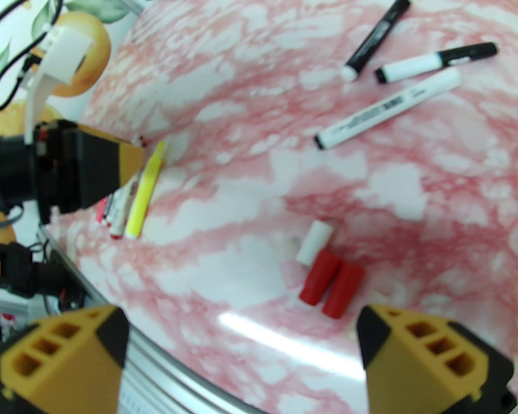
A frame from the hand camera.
**Question:** In which lateral direction, left or right, does the white cap at (x=321, y=232) sit relative to the gripper?
**Answer:** right

**Question:** How far must I push the gripper forward so the fingertips line up with the white cap at (x=321, y=232), in centimetres?
**Answer:** 8.9cm

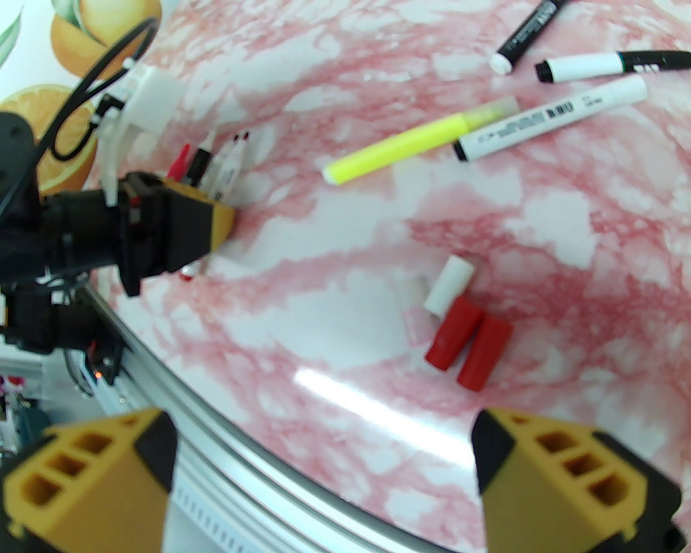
**Question:** In which lateral direction, left or right, does the white cap at (x=452, y=283) sit relative to the gripper?
**Answer:** right

**Question:** How far must I push the gripper forward so the fingertips line up with the white cap at (x=452, y=283), in centimetres?
**Answer:** 9.3cm

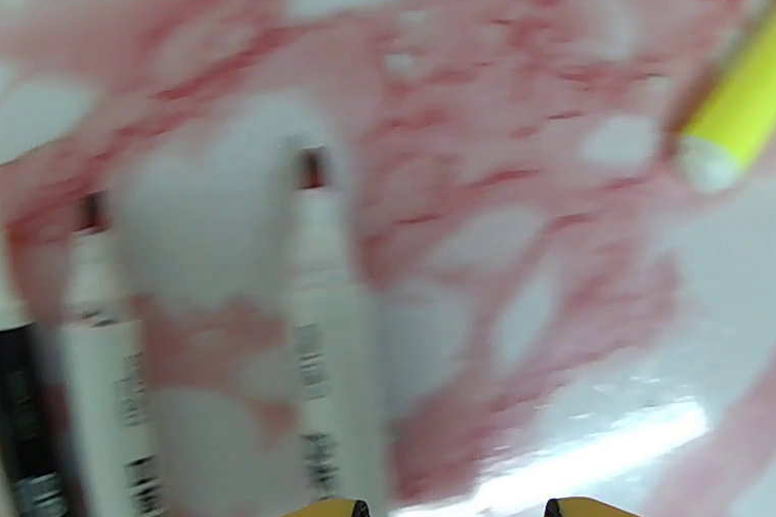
**Question:** In which lateral direction, left or right, does the yellow highlighter at (x=744, y=111) sit relative to the gripper?
**Answer:** right

**Question:** How far must I push the gripper forward so the fingertips line up with the yellow highlighter at (x=744, y=111), in centimetres?
**Answer:** 6.9cm

